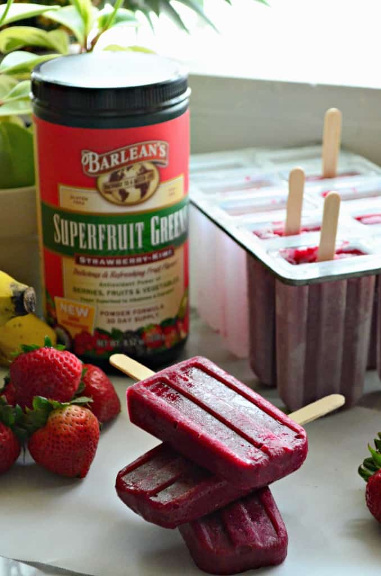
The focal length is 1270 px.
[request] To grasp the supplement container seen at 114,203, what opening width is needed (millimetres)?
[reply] 87
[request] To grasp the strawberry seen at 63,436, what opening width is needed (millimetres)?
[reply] 40
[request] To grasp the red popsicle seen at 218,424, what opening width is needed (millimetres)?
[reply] 47
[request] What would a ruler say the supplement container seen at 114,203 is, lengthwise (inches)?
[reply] 7.0
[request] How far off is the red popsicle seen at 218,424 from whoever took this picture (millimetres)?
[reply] 645
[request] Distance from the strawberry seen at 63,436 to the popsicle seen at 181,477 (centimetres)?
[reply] 7.7
